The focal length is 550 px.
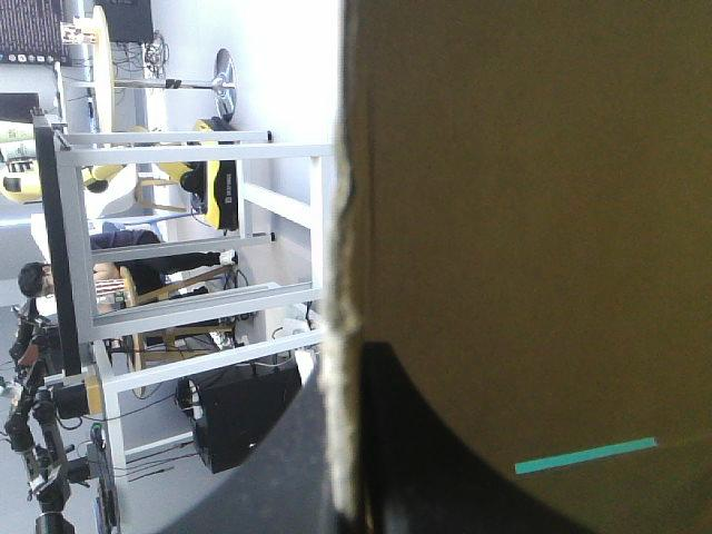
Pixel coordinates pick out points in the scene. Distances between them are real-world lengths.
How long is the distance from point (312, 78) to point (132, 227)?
1.93 m

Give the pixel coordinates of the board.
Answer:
(534,223)

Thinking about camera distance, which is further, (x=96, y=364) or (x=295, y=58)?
(x=295, y=58)

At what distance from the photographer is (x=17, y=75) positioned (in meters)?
4.25

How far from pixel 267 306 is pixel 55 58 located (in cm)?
340.9

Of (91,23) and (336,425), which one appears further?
(91,23)

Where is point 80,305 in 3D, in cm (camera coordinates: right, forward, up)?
(-81.4, 166.9, -19.8)

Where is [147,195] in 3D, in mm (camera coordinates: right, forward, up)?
(-1492, 4041, 325)

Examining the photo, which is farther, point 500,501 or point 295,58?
point 295,58

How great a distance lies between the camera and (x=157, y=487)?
2.38 metres

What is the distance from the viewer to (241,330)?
3.53 m

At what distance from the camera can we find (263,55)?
2.67 metres

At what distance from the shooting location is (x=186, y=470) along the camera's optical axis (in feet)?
8.04

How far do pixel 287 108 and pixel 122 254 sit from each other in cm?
114.6

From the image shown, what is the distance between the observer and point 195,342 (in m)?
3.61

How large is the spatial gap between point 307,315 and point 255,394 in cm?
40.3

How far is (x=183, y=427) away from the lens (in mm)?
2487

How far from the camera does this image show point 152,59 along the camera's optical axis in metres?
4.40
